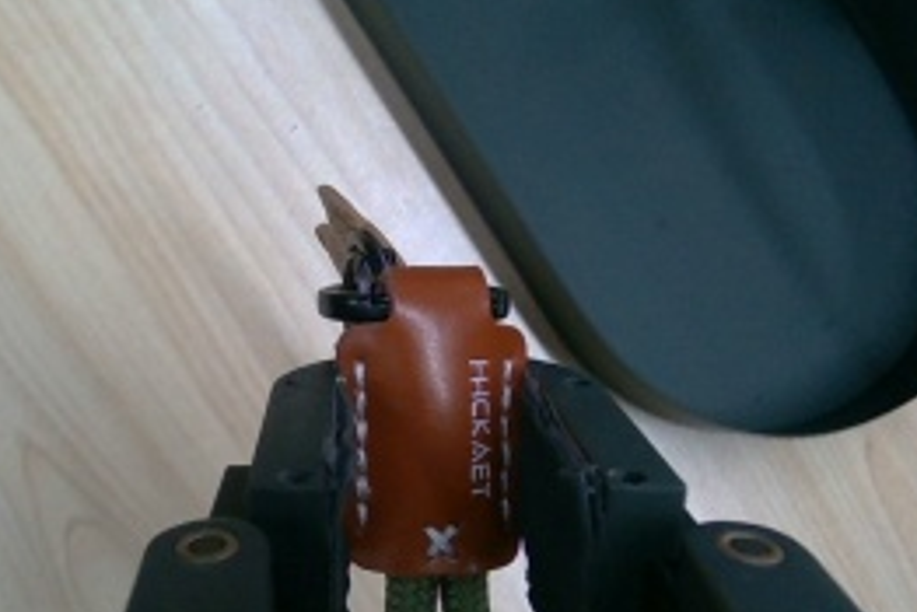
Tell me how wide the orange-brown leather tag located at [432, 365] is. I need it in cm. Around 2.0 centimeters.
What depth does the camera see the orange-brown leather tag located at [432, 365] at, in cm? Around 9.5 centimeters.
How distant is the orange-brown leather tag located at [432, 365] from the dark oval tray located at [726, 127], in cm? Around 21.6 centimeters.
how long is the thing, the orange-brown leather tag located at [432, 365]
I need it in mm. Around 39 millimeters.
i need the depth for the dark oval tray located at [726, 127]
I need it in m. Around 0.258 meters.
